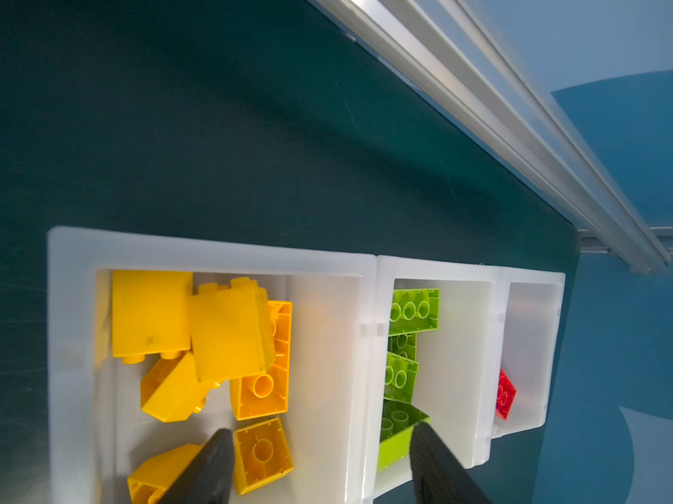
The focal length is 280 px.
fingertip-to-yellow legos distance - 66 mm
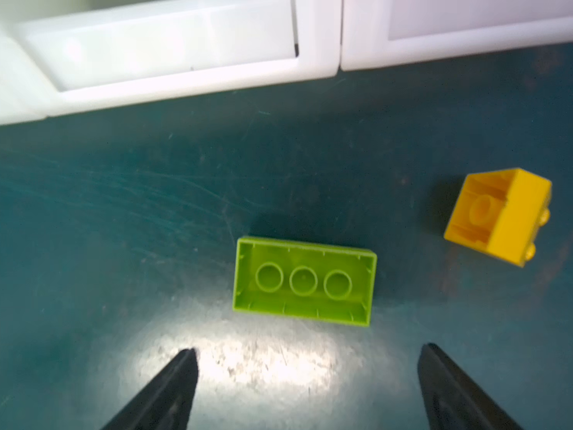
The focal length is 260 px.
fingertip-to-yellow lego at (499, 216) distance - 91 mm
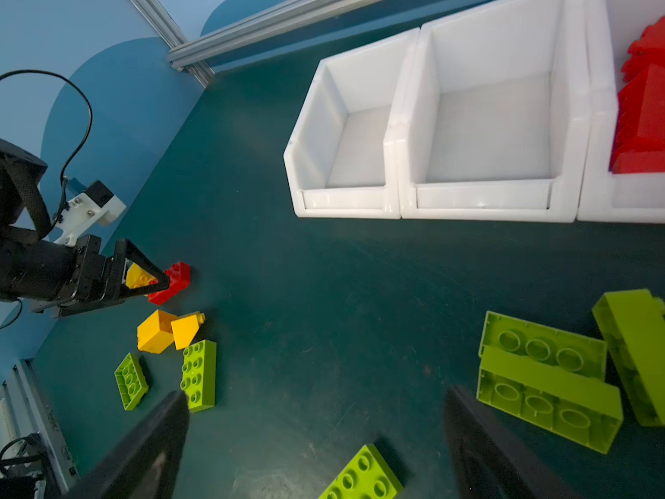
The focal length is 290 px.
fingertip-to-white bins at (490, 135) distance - 311 mm
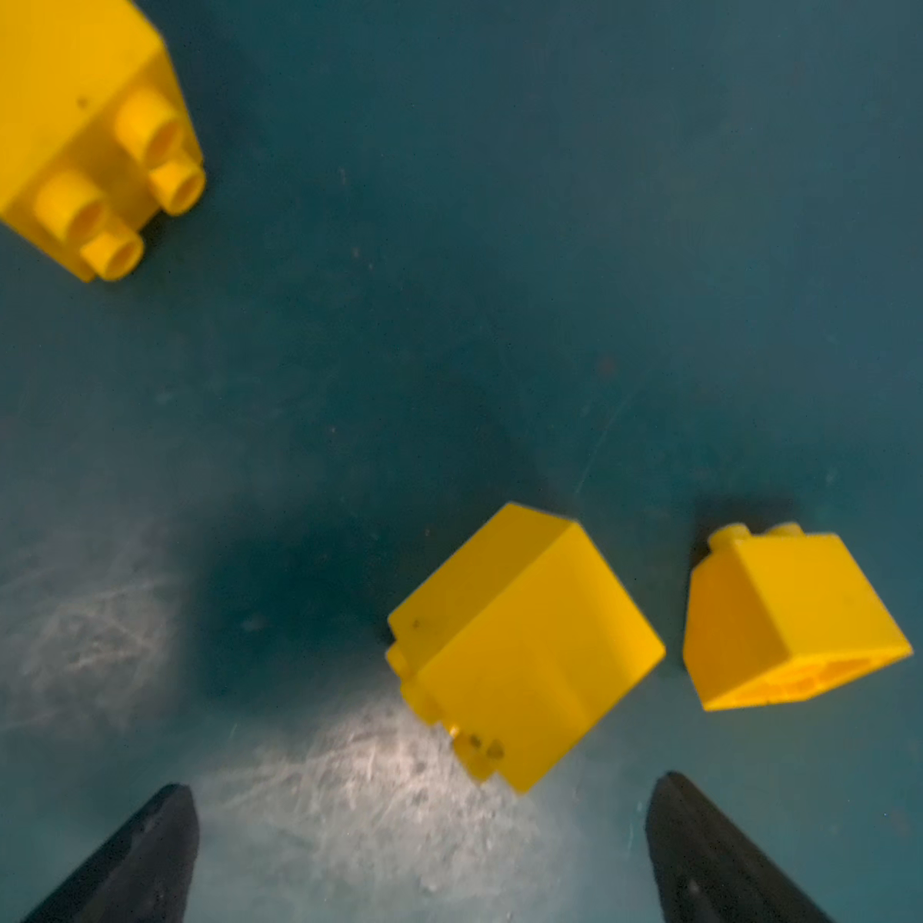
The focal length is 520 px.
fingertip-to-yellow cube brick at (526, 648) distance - 30 mm
